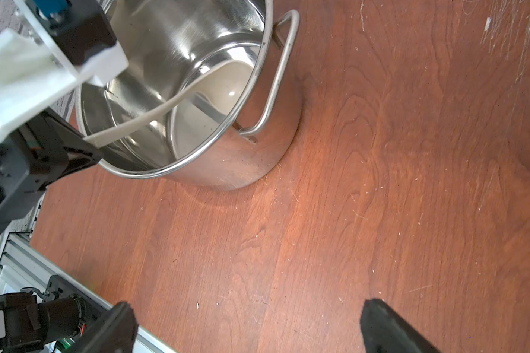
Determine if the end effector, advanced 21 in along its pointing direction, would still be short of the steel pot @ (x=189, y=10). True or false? false
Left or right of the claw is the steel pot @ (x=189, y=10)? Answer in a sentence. To grasp the steel pot @ (x=189, y=10), the jaws have to slide left.
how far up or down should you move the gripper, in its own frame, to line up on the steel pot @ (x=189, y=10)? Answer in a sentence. In the tool frame, the vertical correction needed to align with the steel pot @ (x=189, y=10) is 4.9 in up.
